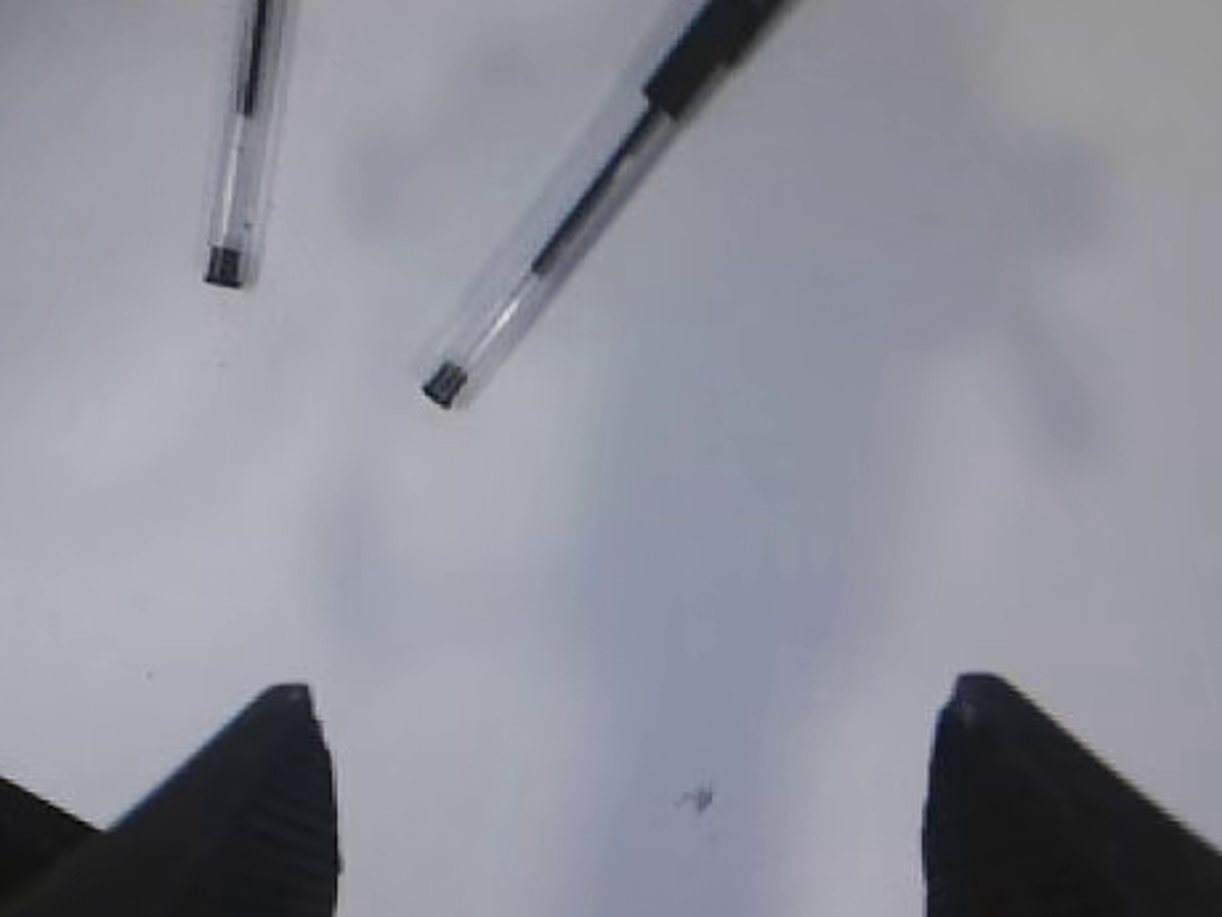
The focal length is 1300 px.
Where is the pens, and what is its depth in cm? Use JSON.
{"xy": [644, 123], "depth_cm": 29.2}
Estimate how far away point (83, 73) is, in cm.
31.3
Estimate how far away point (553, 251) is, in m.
0.297
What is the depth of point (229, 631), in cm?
31.1
